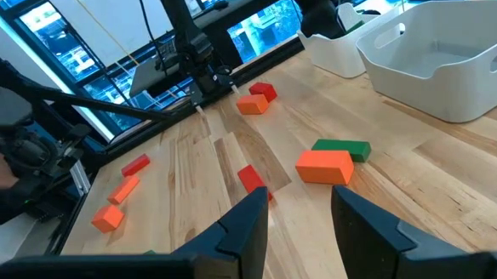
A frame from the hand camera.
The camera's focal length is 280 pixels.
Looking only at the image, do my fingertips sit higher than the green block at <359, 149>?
no
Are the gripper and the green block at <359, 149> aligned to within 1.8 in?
no
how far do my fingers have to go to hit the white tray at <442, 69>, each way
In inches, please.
6.2 in right, 1.4 in up, 7.6 in forward
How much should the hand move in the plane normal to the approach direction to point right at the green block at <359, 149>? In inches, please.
3.6 in right, 2.4 in down
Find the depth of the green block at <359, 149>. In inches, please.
13.2 in
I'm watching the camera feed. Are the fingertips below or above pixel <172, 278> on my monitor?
above
